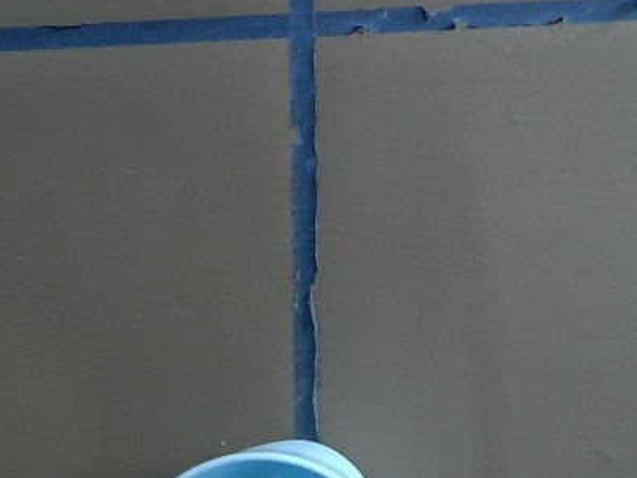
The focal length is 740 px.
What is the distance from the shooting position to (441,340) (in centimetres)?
27.0

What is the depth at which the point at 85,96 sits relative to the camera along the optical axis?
291mm

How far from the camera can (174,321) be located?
280 millimetres

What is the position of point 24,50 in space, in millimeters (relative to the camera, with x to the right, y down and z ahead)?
(-118, -76, 296)

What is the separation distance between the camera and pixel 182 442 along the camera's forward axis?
27.5 cm

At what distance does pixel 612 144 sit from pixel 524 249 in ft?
0.167

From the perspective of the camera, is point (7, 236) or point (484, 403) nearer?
point (484, 403)

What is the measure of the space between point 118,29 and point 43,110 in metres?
0.044

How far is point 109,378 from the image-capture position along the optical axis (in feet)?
0.918

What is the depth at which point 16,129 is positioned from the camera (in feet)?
0.960

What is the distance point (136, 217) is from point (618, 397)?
191 millimetres

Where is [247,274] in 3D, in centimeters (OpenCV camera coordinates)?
(-2.7, 1.4, 27.9)

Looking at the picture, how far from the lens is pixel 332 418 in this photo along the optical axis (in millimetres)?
271

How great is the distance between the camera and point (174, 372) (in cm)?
27.8

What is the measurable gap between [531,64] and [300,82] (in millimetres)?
88

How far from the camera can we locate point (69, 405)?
0.918 ft

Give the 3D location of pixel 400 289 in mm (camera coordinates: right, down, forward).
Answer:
(30, 19, 273)

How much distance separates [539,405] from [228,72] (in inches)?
6.73
